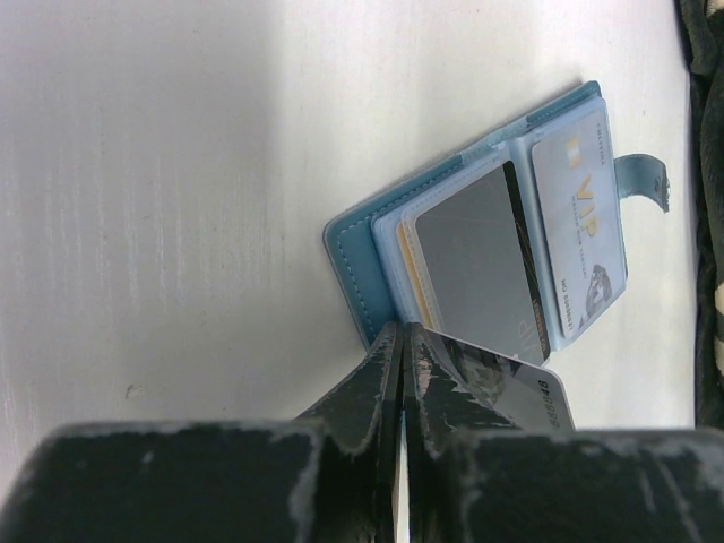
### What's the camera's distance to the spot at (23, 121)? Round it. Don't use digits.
Nine centimetres

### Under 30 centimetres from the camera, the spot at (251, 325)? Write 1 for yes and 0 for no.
1

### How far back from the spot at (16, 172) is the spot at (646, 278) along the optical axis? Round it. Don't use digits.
Twenty centimetres

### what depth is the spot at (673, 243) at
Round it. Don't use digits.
Thirty-one centimetres

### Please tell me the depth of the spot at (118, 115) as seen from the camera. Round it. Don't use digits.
Ten centimetres

